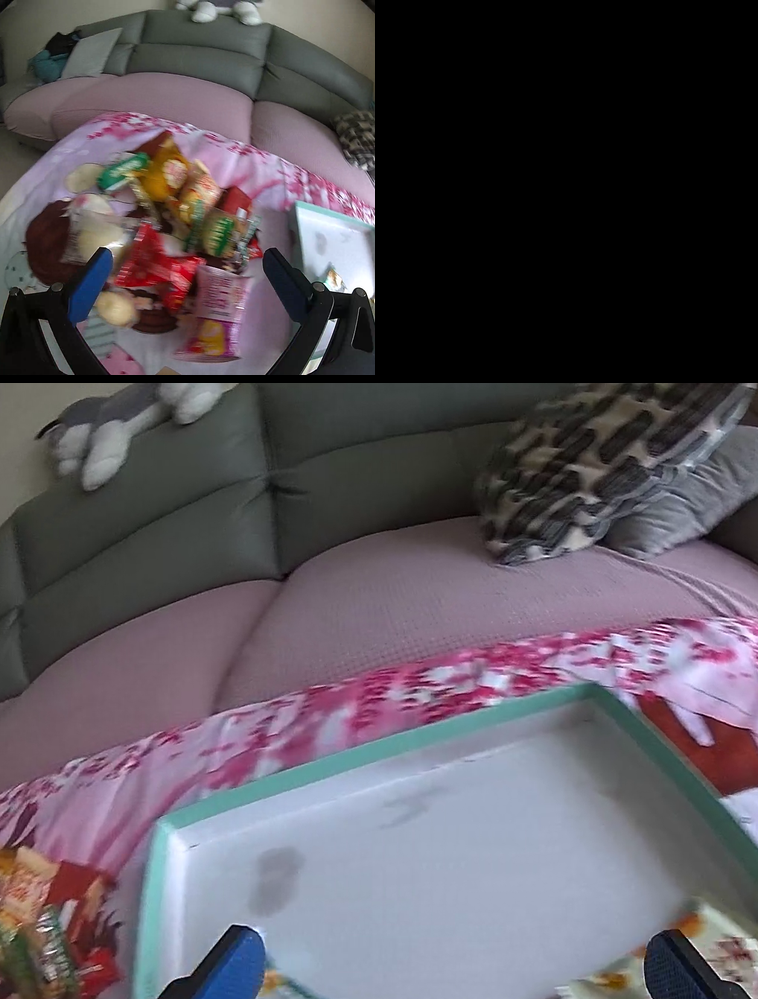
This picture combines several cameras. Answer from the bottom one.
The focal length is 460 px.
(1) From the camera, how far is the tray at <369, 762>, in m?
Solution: 0.269 meters
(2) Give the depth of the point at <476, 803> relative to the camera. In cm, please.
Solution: 24.3 centimeters
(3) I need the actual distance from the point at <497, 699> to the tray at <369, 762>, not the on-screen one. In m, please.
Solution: 0.112 meters
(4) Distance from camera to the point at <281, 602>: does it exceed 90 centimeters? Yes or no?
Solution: No
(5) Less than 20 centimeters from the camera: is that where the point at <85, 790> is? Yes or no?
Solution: No
